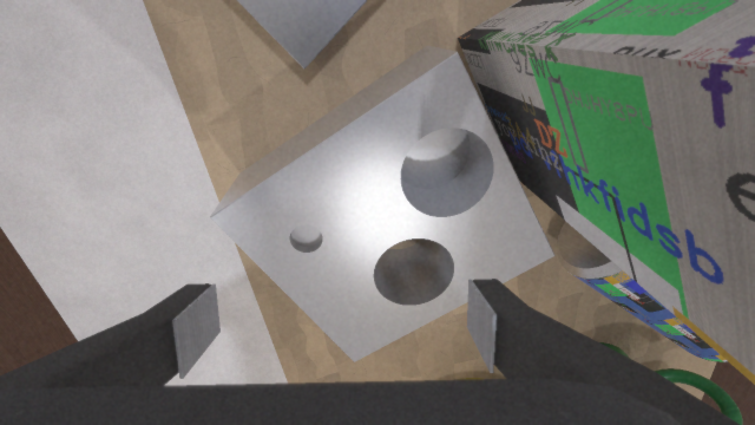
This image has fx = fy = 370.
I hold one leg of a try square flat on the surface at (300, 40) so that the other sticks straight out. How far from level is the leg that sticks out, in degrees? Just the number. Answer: 90
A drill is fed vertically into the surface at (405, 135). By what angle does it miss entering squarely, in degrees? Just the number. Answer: 0
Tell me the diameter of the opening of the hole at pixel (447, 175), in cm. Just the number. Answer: 4
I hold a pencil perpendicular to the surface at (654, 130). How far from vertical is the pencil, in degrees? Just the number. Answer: 90
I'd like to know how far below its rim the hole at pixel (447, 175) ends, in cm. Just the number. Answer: 3
